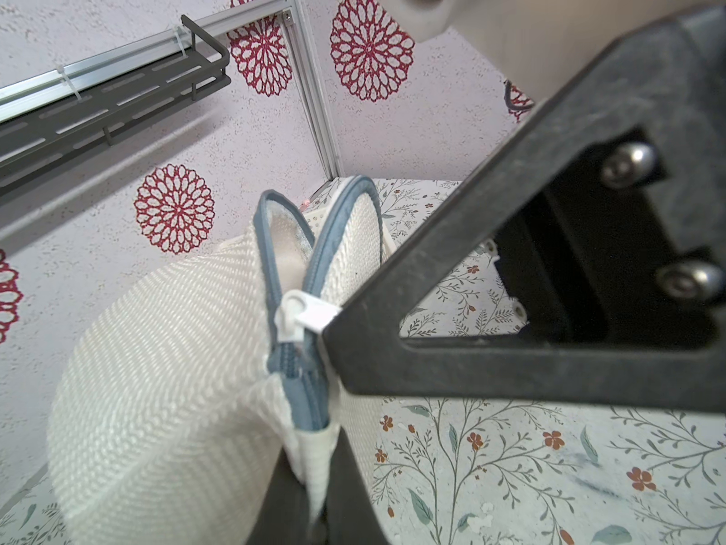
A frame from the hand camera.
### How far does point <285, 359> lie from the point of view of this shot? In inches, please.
2.8 inches

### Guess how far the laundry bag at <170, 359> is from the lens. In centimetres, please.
9.2 centimetres

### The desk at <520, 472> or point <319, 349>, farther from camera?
the desk at <520, 472>

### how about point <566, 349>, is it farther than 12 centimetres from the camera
nope

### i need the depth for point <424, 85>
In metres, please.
0.684 metres

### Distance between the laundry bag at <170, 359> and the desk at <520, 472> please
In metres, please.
0.363 metres

